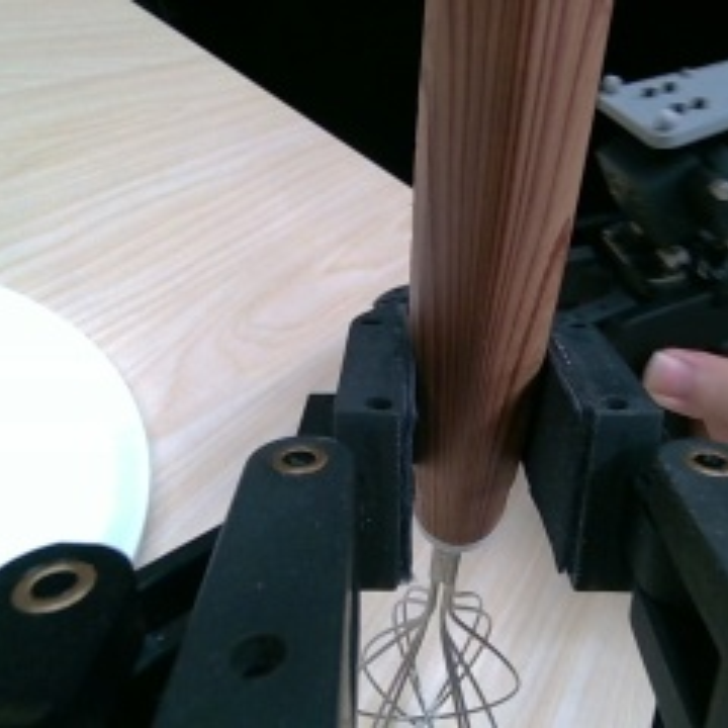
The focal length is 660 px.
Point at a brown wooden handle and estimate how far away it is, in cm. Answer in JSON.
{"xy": [511, 59], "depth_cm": 6.8}
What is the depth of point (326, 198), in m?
0.453
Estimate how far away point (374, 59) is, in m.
1.166
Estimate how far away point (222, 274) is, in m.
0.363
